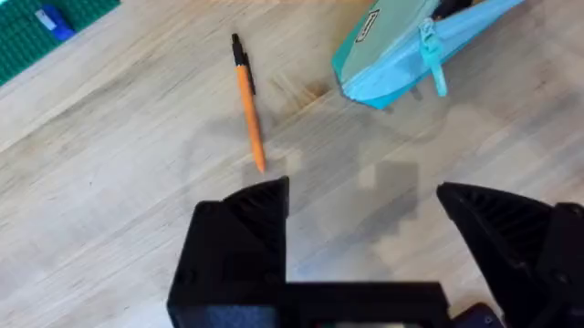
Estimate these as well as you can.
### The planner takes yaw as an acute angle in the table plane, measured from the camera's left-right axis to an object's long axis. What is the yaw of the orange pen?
80°

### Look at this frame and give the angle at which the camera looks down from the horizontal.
88°

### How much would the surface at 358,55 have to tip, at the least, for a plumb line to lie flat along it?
21°

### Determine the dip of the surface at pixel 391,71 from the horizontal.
72°

